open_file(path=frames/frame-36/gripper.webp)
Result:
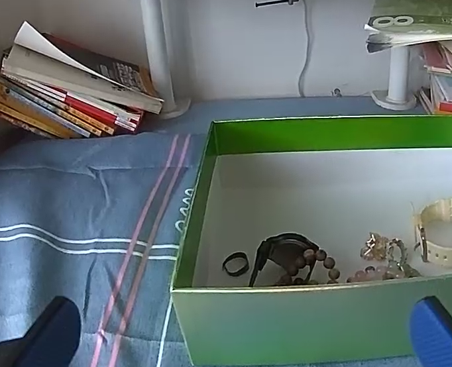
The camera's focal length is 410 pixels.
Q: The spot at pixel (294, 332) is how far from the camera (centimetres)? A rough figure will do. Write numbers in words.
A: Twenty-one centimetres
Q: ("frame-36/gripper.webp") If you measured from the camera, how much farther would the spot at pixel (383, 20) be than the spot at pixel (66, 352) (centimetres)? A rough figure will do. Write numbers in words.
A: Twenty-eight centimetres
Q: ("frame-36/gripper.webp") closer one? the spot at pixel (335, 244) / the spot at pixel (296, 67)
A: The spot at pixel (335, 244)
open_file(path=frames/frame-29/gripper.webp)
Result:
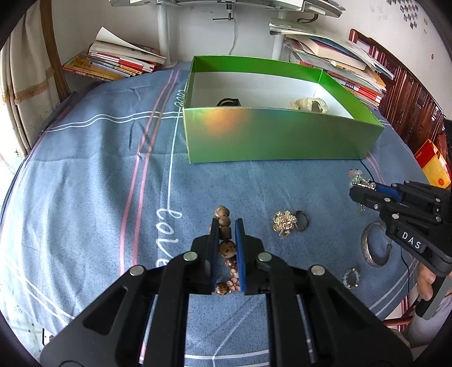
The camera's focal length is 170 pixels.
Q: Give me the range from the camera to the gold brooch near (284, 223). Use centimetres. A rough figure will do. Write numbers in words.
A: Fifteen centimetres
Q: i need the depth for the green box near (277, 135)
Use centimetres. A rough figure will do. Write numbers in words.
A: Seventeen centimetres
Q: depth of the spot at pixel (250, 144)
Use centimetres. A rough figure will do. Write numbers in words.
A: Eighteen centimetres
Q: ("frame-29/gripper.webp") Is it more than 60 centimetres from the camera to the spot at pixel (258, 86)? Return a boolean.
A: False
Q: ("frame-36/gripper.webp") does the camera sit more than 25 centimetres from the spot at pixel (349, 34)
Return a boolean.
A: True
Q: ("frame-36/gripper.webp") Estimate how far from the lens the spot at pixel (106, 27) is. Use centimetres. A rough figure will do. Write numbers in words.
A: Sixty centimetres
